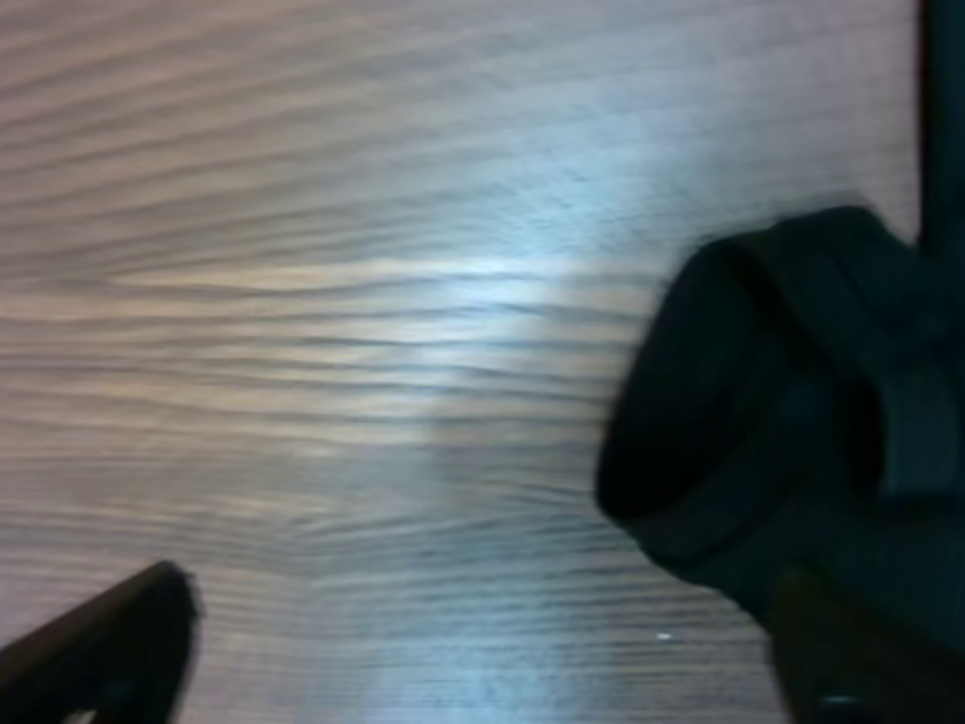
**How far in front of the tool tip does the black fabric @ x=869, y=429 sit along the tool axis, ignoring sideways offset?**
That'd be 6.4 centimeters.

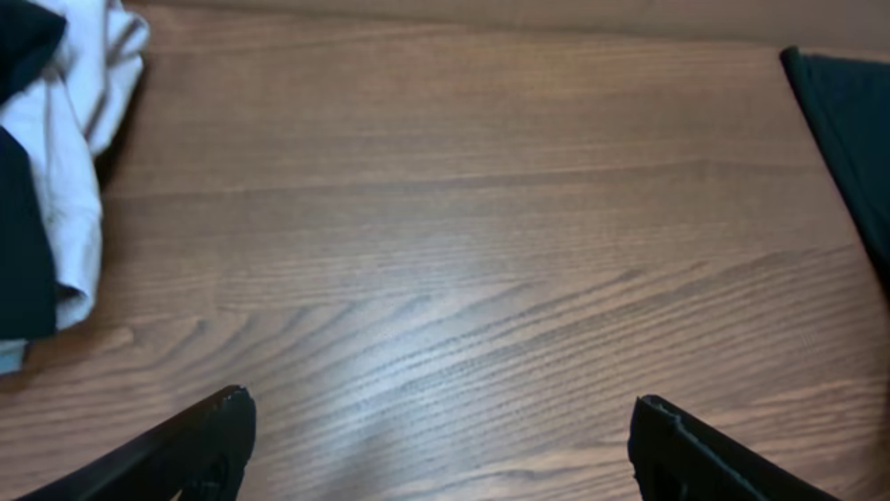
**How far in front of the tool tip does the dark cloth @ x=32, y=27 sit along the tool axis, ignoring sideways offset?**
That'd be 17.6 centimeters.

